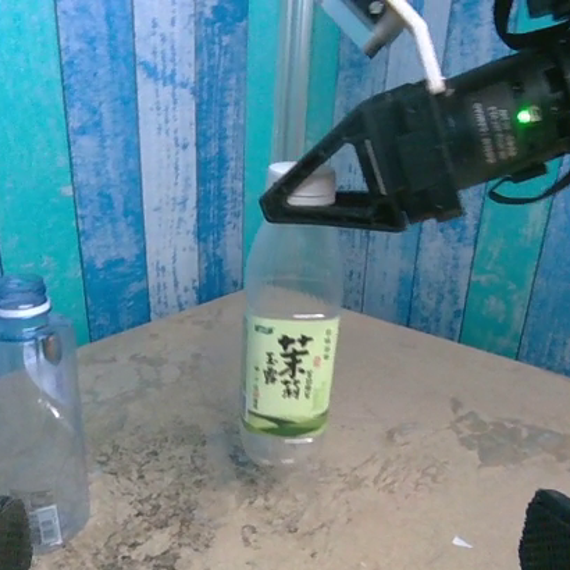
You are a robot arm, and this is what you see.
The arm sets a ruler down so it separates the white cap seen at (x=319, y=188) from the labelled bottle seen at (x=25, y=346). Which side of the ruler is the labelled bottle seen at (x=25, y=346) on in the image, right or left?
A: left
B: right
A
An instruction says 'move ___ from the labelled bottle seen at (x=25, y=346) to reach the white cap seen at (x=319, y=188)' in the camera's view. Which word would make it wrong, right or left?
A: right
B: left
B
